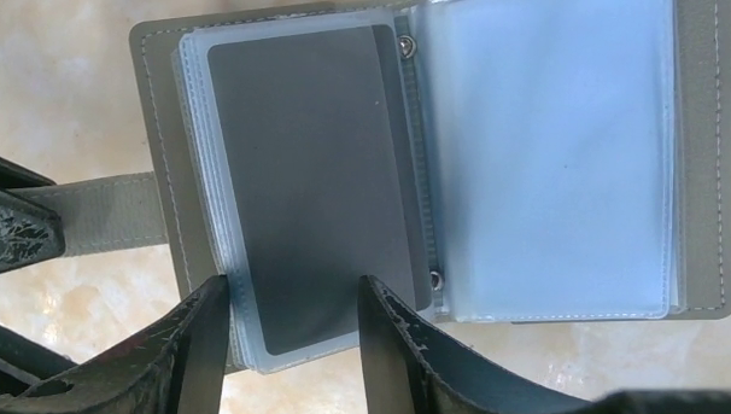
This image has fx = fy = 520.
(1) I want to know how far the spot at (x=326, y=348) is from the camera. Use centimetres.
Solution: 14.4 cm
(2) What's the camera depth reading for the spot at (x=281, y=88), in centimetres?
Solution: 13.2 cm
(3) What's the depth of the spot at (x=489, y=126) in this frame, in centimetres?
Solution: 15.0 cm
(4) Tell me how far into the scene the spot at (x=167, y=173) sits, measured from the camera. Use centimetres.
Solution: 13.4 cm
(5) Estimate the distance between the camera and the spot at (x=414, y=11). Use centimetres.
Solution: 15.4 cm
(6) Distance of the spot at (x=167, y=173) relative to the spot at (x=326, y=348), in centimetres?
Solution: 6.5 cm
